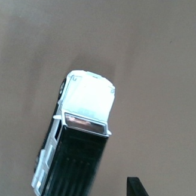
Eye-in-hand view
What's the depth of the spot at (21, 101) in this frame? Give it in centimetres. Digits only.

22.7

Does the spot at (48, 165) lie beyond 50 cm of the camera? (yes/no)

no

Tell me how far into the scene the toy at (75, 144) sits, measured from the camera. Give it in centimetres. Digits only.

20.2

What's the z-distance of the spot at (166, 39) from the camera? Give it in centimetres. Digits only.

26.8

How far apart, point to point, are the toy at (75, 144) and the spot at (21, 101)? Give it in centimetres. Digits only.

7.3

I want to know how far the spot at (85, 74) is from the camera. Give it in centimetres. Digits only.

22.4

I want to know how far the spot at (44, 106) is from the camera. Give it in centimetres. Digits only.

23.6

